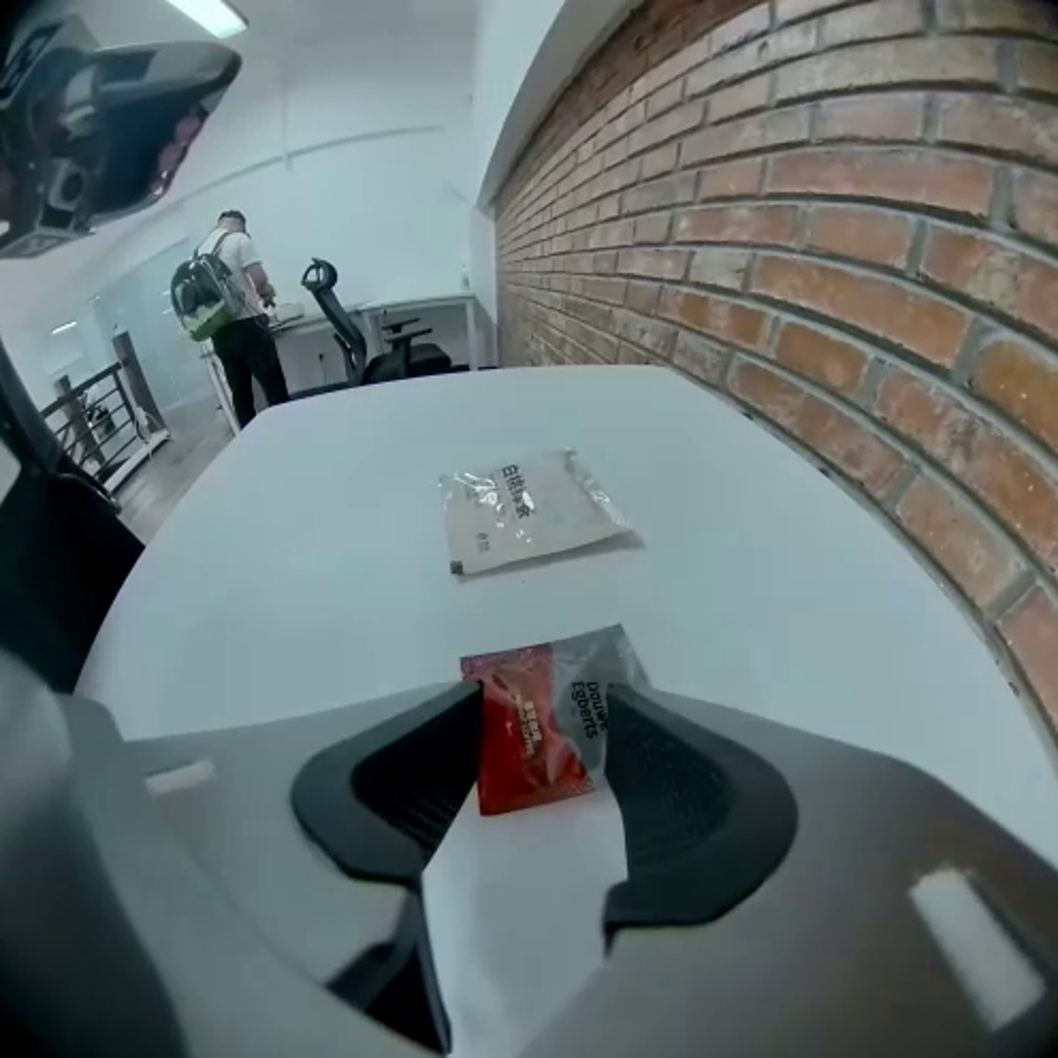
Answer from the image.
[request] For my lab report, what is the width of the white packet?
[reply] 97 millimetres.
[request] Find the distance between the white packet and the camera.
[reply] 187 millimetres.
